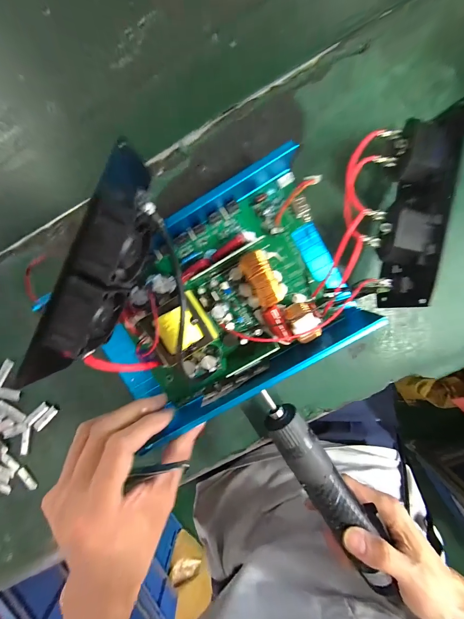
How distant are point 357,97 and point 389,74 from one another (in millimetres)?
29

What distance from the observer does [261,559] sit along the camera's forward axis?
10.66 inches

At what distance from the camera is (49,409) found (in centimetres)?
25.5

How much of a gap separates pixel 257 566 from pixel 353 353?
24.1cm

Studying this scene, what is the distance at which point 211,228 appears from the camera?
21.1 centimetres

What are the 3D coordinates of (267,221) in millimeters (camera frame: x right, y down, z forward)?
(29, -72, 209)

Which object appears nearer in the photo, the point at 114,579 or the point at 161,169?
the point at 114,579

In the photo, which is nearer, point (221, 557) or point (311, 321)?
point (311, 321)

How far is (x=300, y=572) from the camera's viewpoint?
0.261 meters

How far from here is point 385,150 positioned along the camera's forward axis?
17.1cm

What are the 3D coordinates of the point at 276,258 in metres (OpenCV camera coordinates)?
(0.037, -0.042, 0.212)

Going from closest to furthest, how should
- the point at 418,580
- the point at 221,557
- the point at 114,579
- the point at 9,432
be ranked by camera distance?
the point at 114,579 → the point at 418,580 → the point at 9,432 → the point at 221,557

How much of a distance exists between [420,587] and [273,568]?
0.133m

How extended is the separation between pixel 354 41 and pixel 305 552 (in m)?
0.489

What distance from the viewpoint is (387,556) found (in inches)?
7.86

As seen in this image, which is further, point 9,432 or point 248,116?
point 9,432

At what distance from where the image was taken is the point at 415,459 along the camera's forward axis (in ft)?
3.362

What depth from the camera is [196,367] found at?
202 mm

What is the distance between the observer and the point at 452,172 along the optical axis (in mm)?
164

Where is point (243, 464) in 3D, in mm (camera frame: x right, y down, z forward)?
(17, 230, 382)

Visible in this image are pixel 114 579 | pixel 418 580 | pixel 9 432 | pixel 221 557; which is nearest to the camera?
pixel 114 579

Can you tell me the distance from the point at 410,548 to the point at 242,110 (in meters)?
0.397

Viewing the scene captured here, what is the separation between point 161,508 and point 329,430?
302 millimetres
